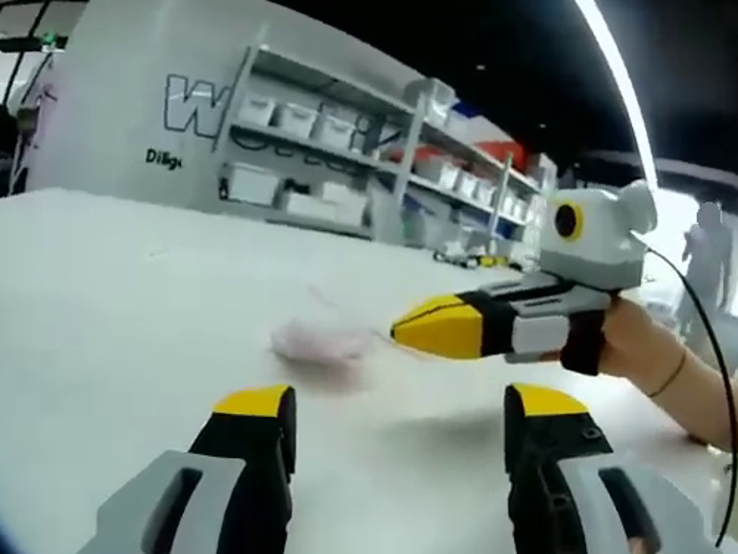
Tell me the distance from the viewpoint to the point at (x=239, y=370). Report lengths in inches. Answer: The point at (x=239, y=370) sits about 8.5 in away.
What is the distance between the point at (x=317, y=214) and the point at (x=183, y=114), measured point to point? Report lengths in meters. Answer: ~1.533 m
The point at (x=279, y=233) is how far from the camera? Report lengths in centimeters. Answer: About 93.3 cm from the camera.
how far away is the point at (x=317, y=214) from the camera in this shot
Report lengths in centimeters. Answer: 252.4 cm or so.
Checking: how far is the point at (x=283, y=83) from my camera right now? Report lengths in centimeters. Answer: Somewhere near 240.1 cm.
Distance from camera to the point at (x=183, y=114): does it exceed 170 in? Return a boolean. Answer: false
